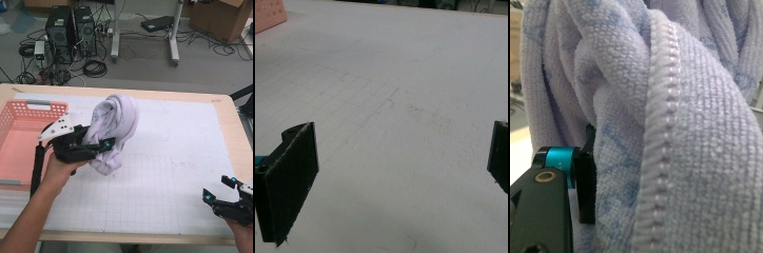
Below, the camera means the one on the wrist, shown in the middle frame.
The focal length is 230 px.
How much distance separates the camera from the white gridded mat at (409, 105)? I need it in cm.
23.6 cm.
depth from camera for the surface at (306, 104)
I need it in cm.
25.5 cm.
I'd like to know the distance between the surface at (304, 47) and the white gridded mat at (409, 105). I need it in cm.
23.7 cm.
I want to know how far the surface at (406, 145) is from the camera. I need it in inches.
7.8 in.
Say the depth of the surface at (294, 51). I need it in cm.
37.0 cm.
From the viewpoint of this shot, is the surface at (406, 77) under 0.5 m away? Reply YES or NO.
YES.
